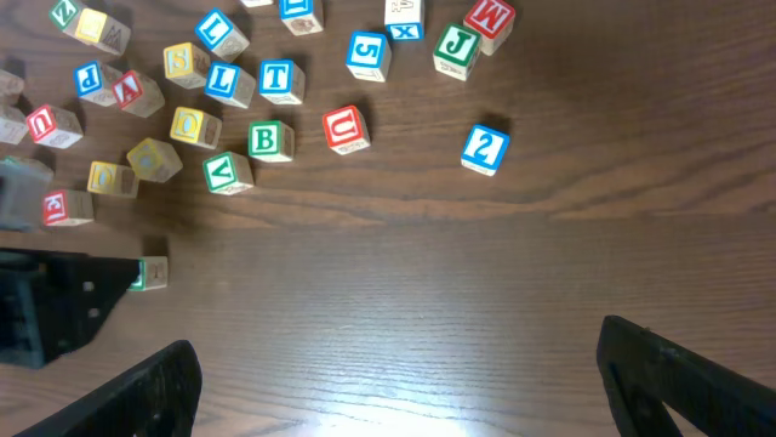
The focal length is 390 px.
1. Is the yellow block at [187, 121] beyond a 50 centimeters straight-line reach from the fingertips of the gripper?
no
2. From the gripper's fingertips, is the yellow cube at [154, 162] at most 20 centimeters away in a straight line?
no
